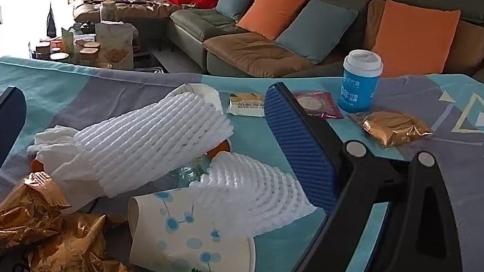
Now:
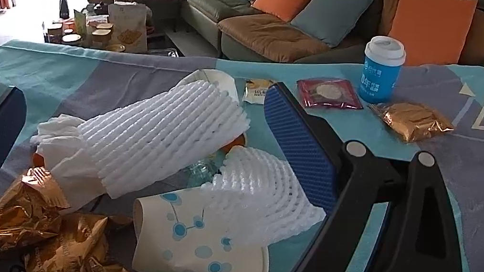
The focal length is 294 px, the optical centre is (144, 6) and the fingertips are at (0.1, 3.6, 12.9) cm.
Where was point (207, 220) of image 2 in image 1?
[196, 215]
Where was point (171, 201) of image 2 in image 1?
[163, 198]
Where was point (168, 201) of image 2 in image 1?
[161, 199]
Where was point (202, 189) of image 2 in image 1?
[191, 187]
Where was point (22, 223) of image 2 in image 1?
[25, 222]
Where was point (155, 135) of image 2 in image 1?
[147, 140]
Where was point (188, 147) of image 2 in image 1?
[176, 151]
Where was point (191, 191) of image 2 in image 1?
[180, 190]
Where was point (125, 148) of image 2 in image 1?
[120, 151]
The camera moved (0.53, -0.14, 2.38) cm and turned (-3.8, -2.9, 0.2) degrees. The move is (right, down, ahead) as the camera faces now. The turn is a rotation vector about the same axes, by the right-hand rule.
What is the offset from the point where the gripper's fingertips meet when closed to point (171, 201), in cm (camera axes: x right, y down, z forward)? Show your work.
Same point in image 1: (163, 198)
Lens distortion: noticeable, but triangulation still works here
Without the rotation = (163, 198) rotated by (3.8, 2.9, -0.2) degrees = (178, 172)
Parallax in y = 172 - 201 = -29 px
Pixels from centre = 172 - 6 = 166 px
Depth = (focal length * move down - pixels from centre * move ahead) / parallax = (294 * (-0.14) - 166 * 2.38) / (-29) = (-41.16 - 395.08) / (-29) = -436.24 / (-29) = 15.0 cm
Right of the camera ~ 1.6 cm
Down from the camera ~ 11.8 cm
Offset = (right, down, depth) - fingertips = (1.6, 11.8, 15.0) - (0.1, 3.6, 12.9) = (1.5, 8.2, 2.1) cm
Between the fingers? no
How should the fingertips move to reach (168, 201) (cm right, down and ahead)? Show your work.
Same point in image 1: (161, 199)
Lens distortion: noticeable, but triangulation still works here
Without the rotation = (161, 199) rotated by (3.8, 2.9, -0.2) degrees = (176, 173)
Parallax in y = 173 - 201 = -28 px
Pixels from centre = 173 - 6 = 167 px
Depth = (focal length * move down - pixels from centre * move ahead) / parallax = (294 * (-0.14) - 167 * 2.38) / (-28) = (-41.16 - 397.46) / (-28) = -438.62 / (-28) = 15.7 cm
Right of the camera ~ 1.6 cm
Down from the camera ~ 12.4 cm
Offset = (right, down, depth) - fingertips = (1.6, 12.4, 15.7) - (0.1, 3.6, 12.9) = (1.5, 8.8, 2.8) cm
Between the fingers? no
